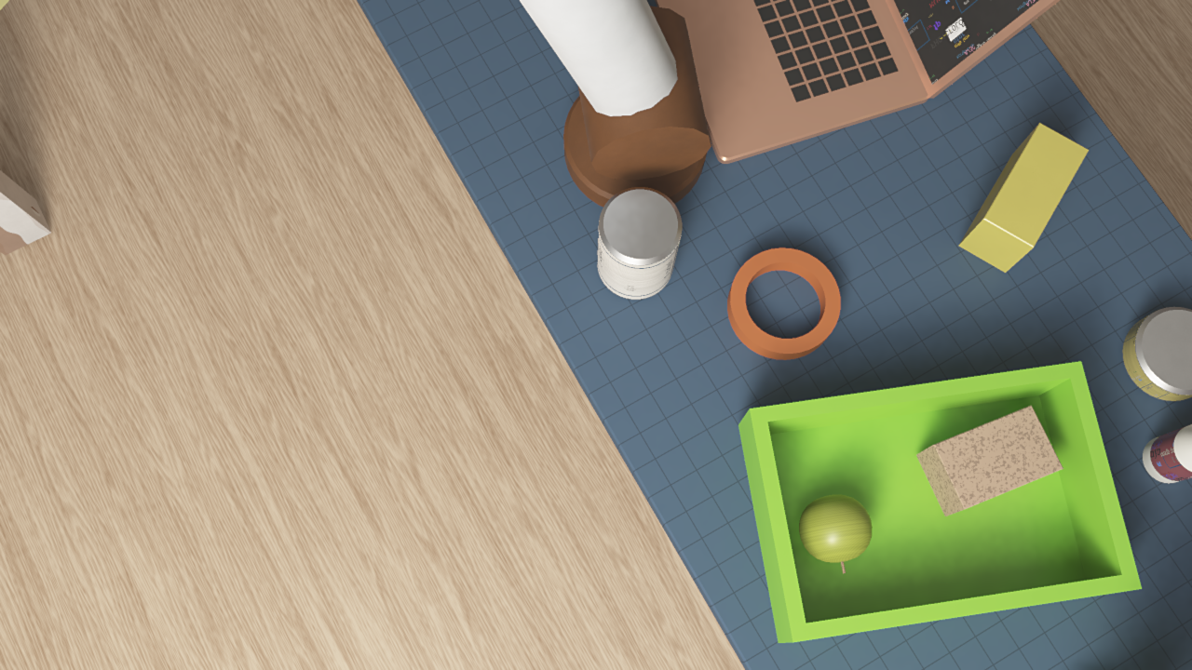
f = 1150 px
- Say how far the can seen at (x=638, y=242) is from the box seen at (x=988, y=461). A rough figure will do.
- around 364 millimetres
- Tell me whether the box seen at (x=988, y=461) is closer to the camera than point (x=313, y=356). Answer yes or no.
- yes
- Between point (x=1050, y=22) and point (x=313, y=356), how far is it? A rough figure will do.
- around 1368 millimetres
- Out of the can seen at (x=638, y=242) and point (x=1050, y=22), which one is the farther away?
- point (x=1050, y=22)
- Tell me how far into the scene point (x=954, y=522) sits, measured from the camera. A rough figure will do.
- around 1057 millimetres
